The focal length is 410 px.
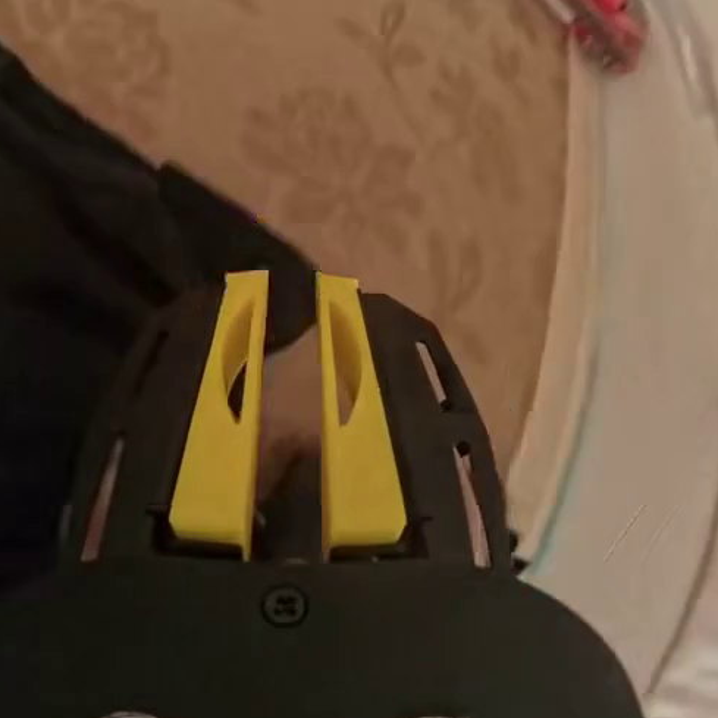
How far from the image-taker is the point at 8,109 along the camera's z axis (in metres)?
0.164

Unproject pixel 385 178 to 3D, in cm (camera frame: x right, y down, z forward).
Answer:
(2.8, -16.5, 36.0)

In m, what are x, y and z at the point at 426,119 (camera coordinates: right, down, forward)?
(0.082, -0.253, 0.399)

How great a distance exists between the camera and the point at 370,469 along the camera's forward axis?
0.245ft

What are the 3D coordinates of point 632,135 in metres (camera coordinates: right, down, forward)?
(0.594, -0.422, 0.687)

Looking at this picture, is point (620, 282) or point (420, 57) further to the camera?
point (620, 282)

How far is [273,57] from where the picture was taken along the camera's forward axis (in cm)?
28.8

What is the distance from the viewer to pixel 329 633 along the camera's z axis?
0.159ft

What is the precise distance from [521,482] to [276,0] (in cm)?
57.4

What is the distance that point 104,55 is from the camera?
0.670 ft

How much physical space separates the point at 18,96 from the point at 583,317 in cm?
68.3

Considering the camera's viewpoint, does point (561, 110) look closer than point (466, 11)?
No

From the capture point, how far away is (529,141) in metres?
0.526

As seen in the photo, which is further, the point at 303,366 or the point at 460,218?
the point at 460,218

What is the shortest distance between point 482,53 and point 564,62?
0.367 meters

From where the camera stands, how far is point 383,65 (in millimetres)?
364

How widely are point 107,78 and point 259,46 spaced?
0.139 m

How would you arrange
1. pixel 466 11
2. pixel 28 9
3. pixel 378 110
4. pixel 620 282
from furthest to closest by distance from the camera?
1. pixel 620 282
2. pixel 466 11
3. pixel 378 110
4. pixel 28 9

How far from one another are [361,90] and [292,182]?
0.140 meters

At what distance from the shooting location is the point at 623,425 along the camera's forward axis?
20.86 inches

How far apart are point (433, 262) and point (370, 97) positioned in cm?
17.3

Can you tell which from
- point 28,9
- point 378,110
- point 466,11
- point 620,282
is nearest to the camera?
point 28,9

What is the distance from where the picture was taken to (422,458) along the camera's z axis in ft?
0.254
